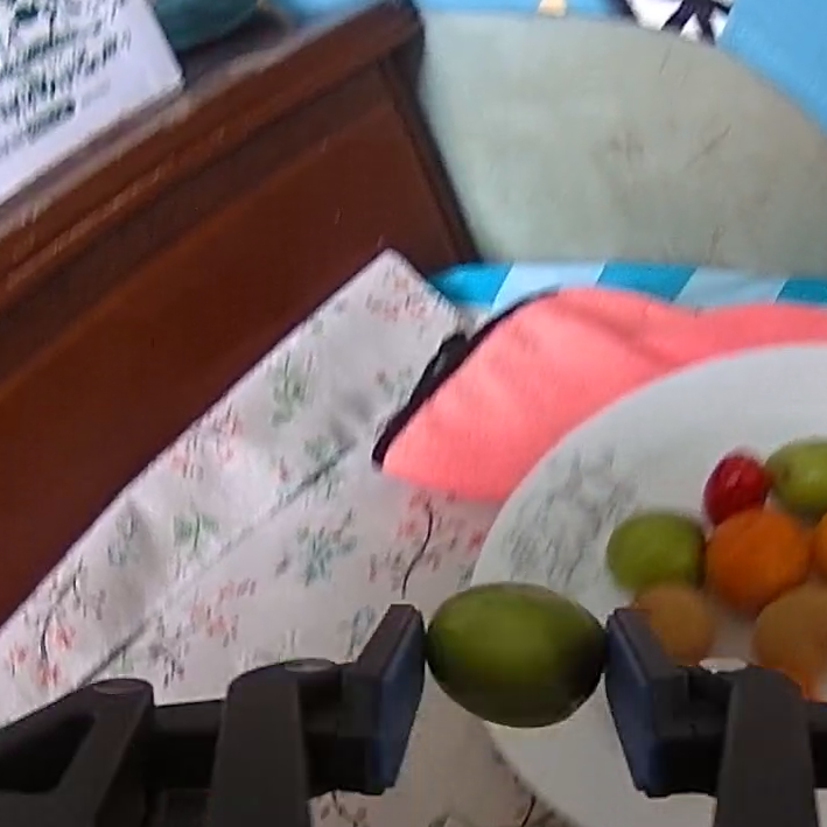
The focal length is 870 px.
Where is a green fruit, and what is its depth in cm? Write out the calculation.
Position in the image: (518, 657)
Edges: (515, 583), (515, 727)
Span in pixels = 727 − 583 = 144 px
Physical span ≈ 2.3 cm
Distance = focal length × physical span ÷ span in pixels = 870 × 2.3 ÷ 144 = 13.9 cm
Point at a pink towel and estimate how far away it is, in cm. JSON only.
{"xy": [563, 357], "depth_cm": 36.9}
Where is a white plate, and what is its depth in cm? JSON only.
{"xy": [653, 446], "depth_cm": 32.2}
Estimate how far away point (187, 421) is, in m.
0.43
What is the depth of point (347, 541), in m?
0.37
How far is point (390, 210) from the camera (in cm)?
51.5
